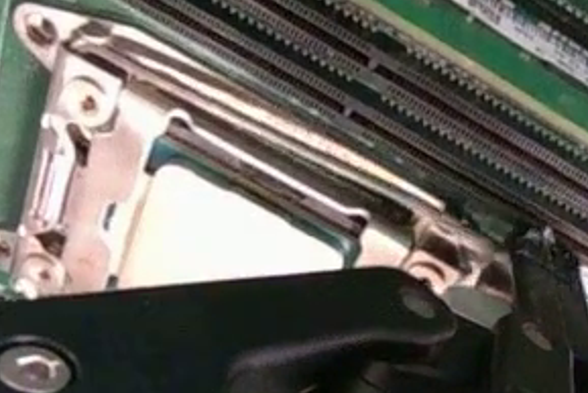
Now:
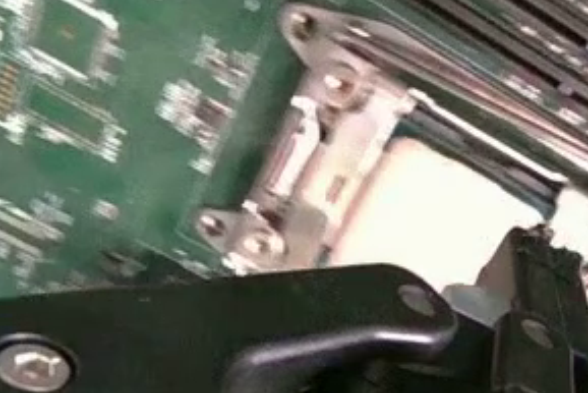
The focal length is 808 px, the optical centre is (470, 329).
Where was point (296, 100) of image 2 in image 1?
[44, 117]
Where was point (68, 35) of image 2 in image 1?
out of view
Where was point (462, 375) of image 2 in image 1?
on the gripper
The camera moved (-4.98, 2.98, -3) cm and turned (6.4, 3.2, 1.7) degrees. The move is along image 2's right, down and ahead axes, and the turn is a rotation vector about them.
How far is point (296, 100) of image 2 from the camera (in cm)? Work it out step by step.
Same point in image 1: (44, 117)
Lens distortion: small
With the camera's turn undone = (44, 117) rotated by (-6.4, -3.2, -1.7) degrees = (-10, 219)
Parallax in x = -10 - 296 = -306 px
Pixels from centre = -10 - 470 = -480 px
Depth = (focal length · move right - pixels from centre · move ahead) / parallax = (808 · (-4.98) - (-480) · (-3)) / (-306) = (-4023.84 - 1440) / (-306) = -5463.84 / (-306) = 17.9 cm
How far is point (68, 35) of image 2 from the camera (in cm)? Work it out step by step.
Same point in image 1: out of view, so can't triangulate
Depth by eye ≈ 17.7 cm
